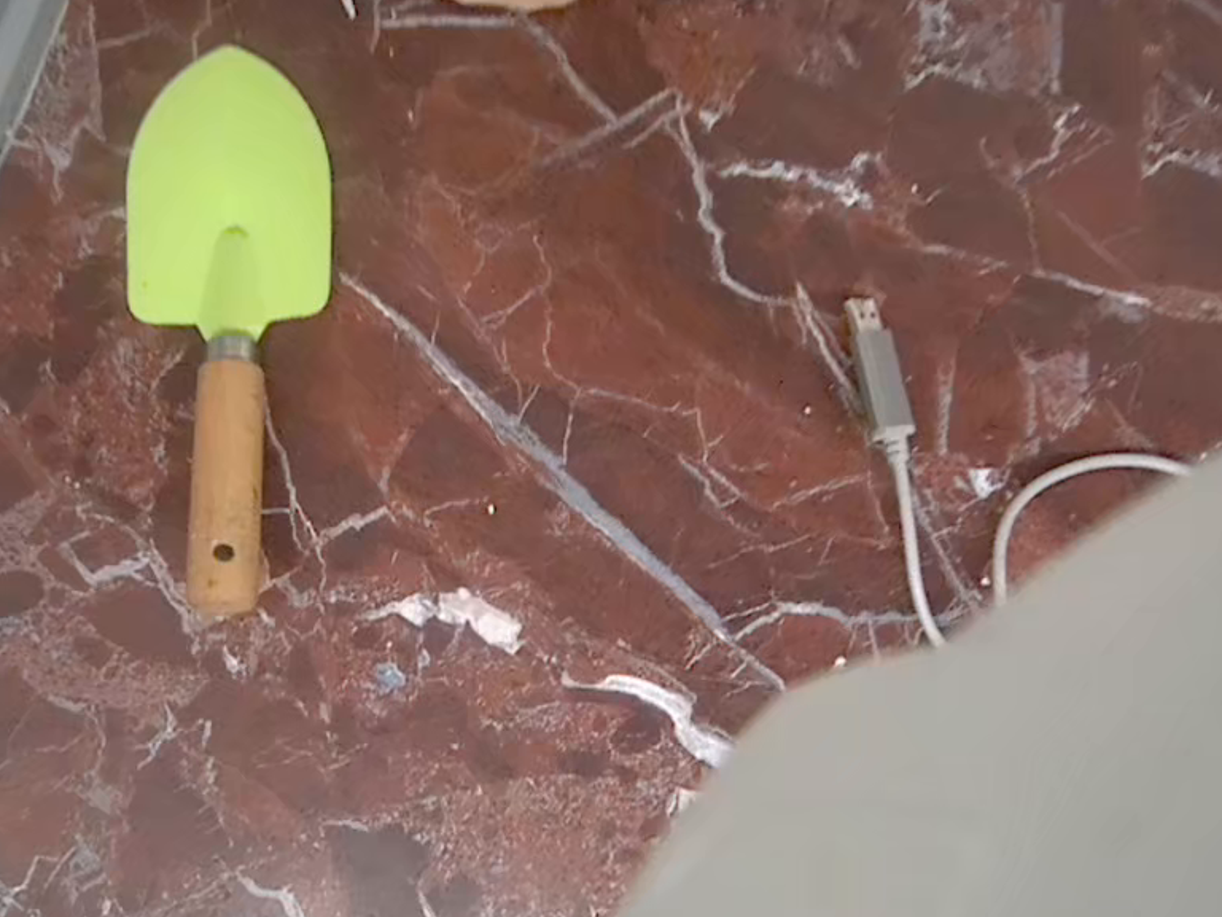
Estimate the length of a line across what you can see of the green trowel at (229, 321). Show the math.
Physical size: about 19.2 cm
Edge pixels: (229, 48), (229, 615)
Size in the image = 615 - 48 = 567 px
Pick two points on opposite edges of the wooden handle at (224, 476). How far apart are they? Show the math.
Physical size: about 8.3 cm
Edge pixels: (223, 617), (226, 357)
Size in the image = sqrt((226 - 223)^2 + (617 - 357)^2) = 260 px
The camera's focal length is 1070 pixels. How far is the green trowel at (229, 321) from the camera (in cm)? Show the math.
Distance from the camera = focal length * physical size / size in the image = 1070 * 19.2 / 567 = 36.2 cm
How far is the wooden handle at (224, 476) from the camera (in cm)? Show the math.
Distance from the camera = focal length * physical size / size in the image = 1070 * 8.3 / 260 = 34.2 cm
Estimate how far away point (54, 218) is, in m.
0.39
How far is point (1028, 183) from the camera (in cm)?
38.7
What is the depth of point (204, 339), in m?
0.39
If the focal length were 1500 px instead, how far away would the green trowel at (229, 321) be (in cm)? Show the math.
Distance from the camera = focal length * physical size / size in the image = 1500 * 19.2 / 567 = 50.8 cm
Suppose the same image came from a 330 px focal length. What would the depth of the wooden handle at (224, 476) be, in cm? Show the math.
Distance from the camera = focal length * physical size / size in the image = 330 * 8.3 / 260 = 10.5 cm
